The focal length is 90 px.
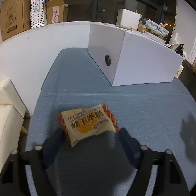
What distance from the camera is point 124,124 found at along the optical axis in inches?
5.48

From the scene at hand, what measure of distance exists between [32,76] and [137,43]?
1.738ft

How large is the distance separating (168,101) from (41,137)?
285mm

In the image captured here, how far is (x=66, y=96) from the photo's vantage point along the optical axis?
0.162 metres

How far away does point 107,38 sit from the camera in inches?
6.63

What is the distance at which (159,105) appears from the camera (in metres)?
0.182

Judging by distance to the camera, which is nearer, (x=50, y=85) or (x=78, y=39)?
(x=50, y=85)

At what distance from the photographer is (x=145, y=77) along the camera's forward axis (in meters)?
0.208

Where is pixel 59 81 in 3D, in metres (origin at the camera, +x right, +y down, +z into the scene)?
(-0.083, -0.037, 0.190)

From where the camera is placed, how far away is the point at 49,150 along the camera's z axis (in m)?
0.064

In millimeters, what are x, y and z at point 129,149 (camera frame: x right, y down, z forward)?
(31, 48, 75)

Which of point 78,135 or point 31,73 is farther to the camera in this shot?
point 31,73

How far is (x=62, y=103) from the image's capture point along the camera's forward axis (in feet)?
0.496

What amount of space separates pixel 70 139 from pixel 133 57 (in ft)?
0.558

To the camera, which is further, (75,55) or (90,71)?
(75,55)

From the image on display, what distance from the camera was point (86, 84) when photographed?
193 mm

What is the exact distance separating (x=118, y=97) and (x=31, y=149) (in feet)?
0.574
